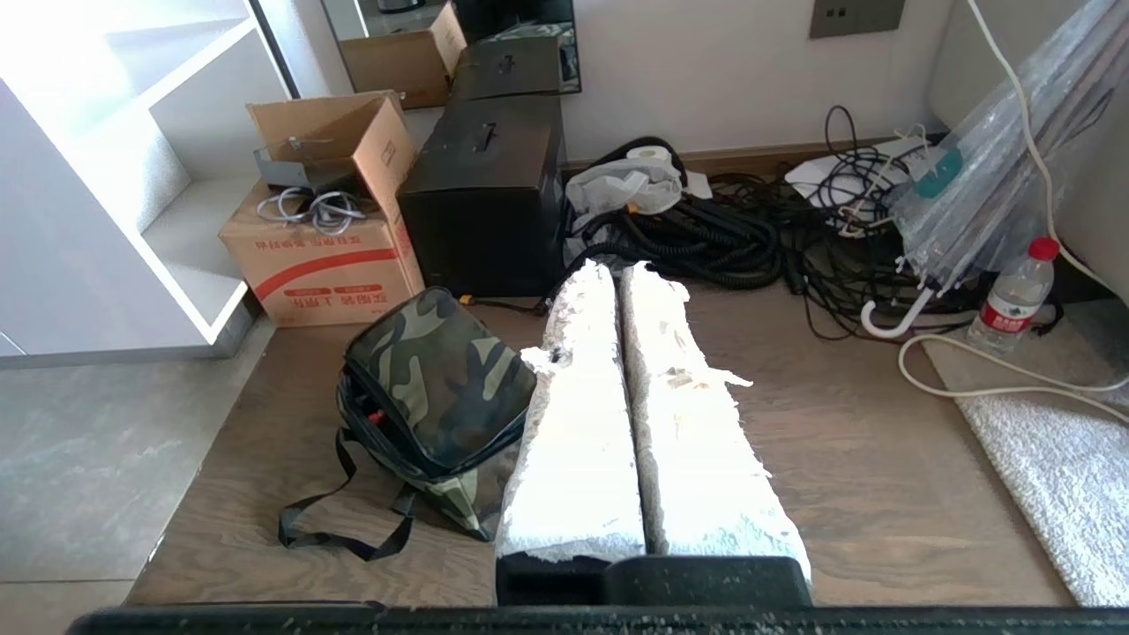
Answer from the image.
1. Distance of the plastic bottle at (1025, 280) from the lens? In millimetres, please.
I'd estimate 814 millimetres.
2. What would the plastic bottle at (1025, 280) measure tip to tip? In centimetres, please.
It's about 19.9 centimetres long.
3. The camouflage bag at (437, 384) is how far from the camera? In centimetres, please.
Close to 76.6 centimetres.
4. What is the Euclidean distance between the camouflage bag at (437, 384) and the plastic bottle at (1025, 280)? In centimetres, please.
I get 84.7 centimetres.
